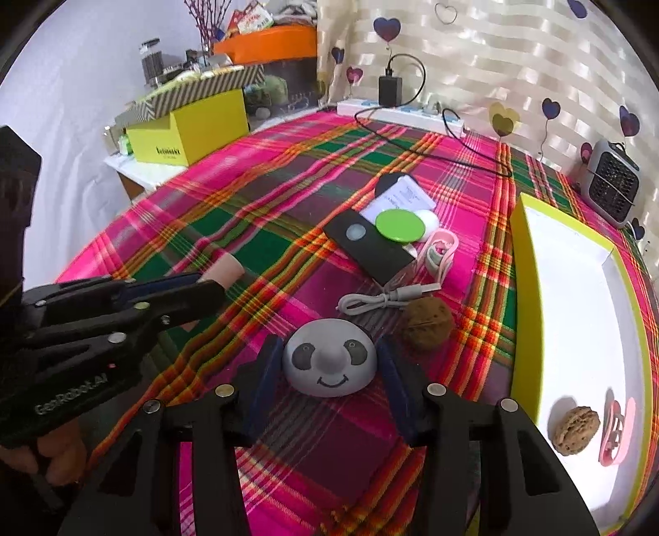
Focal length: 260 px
- With the point at column 263, row 306 as zero, what's the depth of the point at column 170, row 269?
- 0.028 m.
- Camera-to-point at column 251, row 239 range?
- 0.201 m.
- Please report the distance between the lens and the point at column 181, row 222.
- 0.226 m.
